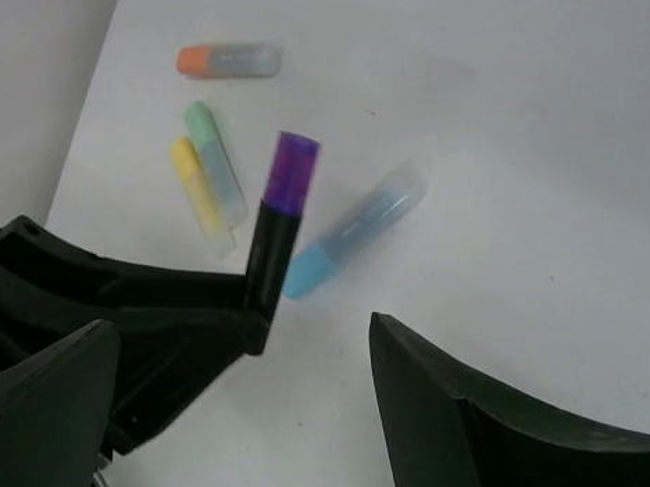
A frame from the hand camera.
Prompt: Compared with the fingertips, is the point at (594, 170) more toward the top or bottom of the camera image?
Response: top

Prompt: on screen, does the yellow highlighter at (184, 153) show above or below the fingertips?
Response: above

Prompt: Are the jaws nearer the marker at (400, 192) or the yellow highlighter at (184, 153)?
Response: marker

